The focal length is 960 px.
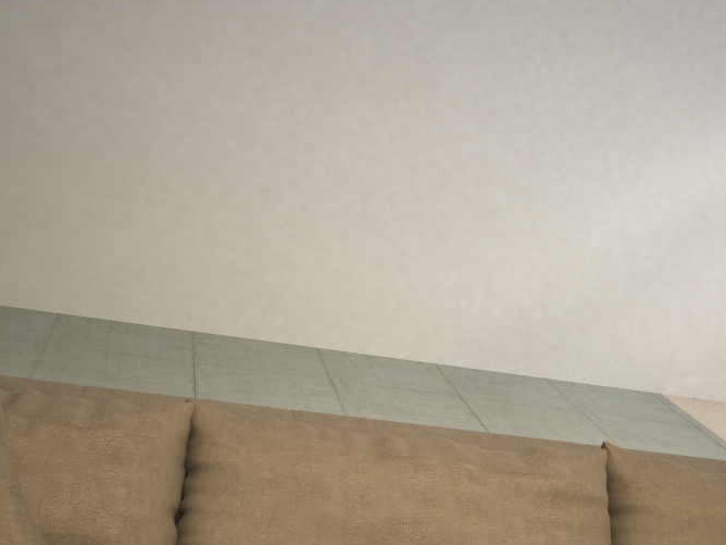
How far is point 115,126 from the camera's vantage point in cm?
416

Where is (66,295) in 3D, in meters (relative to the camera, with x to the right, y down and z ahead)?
(-1.31, 0.10, 4.29)

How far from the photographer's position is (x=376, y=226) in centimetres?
447

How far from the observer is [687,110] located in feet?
15.2

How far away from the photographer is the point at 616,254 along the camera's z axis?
15.5 feet

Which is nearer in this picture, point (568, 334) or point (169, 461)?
point (169, 461)

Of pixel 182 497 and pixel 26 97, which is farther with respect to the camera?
pixel 26 97

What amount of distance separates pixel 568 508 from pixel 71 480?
0.85 metres

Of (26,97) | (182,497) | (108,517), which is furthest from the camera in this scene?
(26,97)

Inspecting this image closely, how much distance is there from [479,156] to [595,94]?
2.08 ft

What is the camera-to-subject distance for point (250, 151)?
169 inches

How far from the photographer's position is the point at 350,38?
4.25 meters

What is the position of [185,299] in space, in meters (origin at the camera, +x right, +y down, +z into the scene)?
(-0.80, 0.12, 4.39)

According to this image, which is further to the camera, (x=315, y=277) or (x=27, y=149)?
(x=315, y=277)

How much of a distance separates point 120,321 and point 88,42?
1226 millimetres

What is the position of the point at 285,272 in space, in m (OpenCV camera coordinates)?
(-0.36, 0.00, 4.45)

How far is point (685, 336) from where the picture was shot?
4.90 meters

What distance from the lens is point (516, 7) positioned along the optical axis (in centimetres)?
435

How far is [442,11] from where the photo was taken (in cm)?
430

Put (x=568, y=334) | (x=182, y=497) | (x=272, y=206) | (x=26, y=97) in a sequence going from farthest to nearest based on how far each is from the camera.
(x=568, y=334) > (x=272, y=206) > (x=26, y=97) > (x=182, y=497)

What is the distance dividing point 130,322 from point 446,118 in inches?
67.3

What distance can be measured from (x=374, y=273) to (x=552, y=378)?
1081 mm

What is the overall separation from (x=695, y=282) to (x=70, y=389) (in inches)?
150
